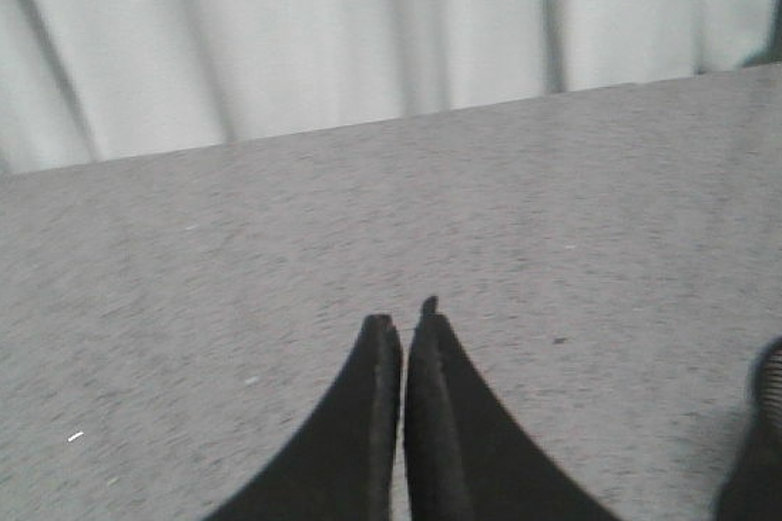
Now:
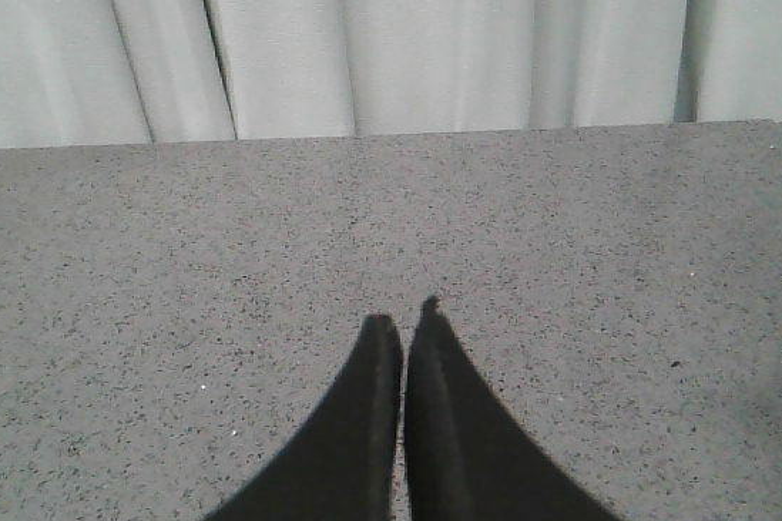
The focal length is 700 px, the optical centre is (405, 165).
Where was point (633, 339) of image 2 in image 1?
[516, 321]
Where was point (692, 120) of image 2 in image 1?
[562, 91]
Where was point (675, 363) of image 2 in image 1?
[558, 340]
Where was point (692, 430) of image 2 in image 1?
[578, 406]
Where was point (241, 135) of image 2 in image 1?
[102, 157]
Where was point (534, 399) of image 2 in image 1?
hidden
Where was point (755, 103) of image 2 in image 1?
[619, 68]
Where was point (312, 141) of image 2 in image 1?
[181, 154]
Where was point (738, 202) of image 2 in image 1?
[609, 169]
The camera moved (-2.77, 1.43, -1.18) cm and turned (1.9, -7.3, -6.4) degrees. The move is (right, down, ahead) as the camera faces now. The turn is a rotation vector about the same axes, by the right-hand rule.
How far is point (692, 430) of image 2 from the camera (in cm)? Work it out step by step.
Same point in image 1: (578, 406)
Lens distortion: small
Corrected for the turn = (578, 406) rotated by (-1.9, 7.3, 6.4) degrees = (648, 466)
Shift in x = 648 − 692 = -44 px
Pixels from centre = 648 − 405 = 243 px
Depth = (focal length × move right − pixels from centre × move ahead) ÷ shift = (700 × (-2.77) − 243 × (-1.18)) ÷ (-44) = (-1939 − (-286.74)) ÷ (-44) = -1652.26 ÷ (-44) = 37.6 cm
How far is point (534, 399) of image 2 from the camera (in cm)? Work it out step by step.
Same point in image 1: hidden, so can't triangulate
Depth by eye ≈ 39.1 cm
